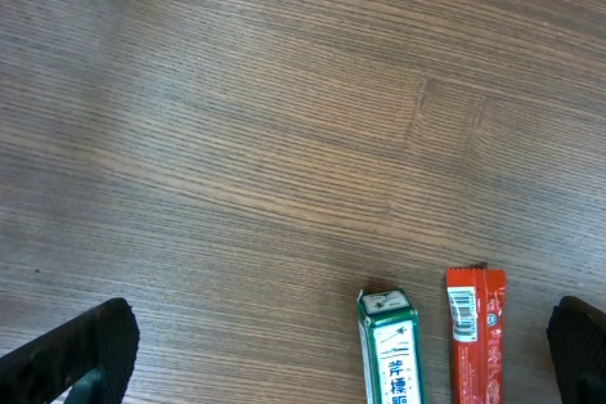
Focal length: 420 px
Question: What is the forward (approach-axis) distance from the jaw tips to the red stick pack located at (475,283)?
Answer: 4.8 in

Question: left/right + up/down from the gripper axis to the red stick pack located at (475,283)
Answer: 3.0 in to the right, 3.8 in down

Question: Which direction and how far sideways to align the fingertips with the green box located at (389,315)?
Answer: 0.9 in to the right

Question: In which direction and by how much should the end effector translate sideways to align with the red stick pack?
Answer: 3.0 in to the right

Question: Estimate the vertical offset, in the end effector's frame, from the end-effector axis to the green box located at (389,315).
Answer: 3.7 in down

